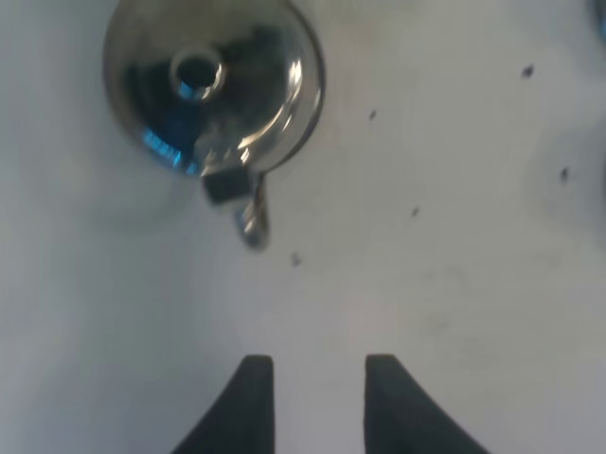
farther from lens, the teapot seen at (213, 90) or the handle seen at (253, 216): the handle
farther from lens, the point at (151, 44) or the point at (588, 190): the point at (588, 190)
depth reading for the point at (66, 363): 32.7 centimetres
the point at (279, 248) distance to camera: 31.4 centimetres
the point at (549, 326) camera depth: 32.3 centimetres
